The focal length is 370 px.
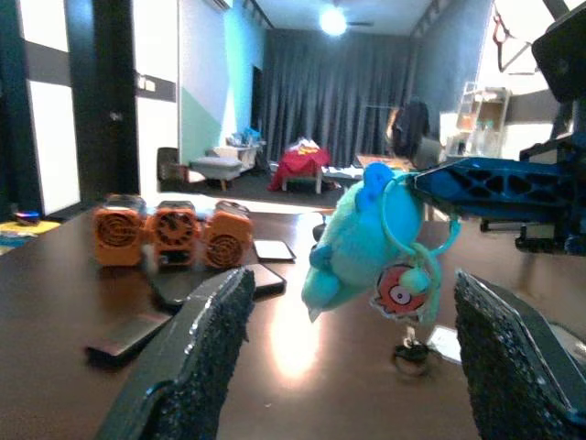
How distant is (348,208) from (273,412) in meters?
0.205

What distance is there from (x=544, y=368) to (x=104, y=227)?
1.741 feet

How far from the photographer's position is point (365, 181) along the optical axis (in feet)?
0.592

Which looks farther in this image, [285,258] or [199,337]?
[285,258]

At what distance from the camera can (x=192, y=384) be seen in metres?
0.070

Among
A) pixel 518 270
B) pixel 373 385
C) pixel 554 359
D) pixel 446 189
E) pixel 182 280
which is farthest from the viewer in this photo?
pixel 518 270

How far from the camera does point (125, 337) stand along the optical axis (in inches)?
14.16

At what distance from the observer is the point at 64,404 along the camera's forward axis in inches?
11.61

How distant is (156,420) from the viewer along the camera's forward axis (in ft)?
0.204

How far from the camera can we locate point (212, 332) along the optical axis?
3.21 inches

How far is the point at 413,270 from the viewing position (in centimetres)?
16.9

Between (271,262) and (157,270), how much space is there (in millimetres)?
185

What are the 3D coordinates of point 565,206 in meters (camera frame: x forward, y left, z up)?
(0.168, -0.122, 0.006)

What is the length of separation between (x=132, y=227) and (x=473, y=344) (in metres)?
0.495

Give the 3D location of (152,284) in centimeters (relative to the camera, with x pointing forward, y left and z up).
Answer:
(49.0, 19.1, -8.6)

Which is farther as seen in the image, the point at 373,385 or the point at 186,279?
the point at 186,279

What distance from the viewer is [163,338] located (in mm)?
76

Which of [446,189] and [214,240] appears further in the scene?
[214,240]

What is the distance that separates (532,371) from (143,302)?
1.491 feet

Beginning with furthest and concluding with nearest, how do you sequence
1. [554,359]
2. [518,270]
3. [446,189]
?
[518,270] > [446,189] > [554,359]

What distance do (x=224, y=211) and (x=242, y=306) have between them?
0.417 metres

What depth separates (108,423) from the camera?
0.061 m

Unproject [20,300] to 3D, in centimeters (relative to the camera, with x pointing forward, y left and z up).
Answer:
(45.5, 34.0, -9.9)
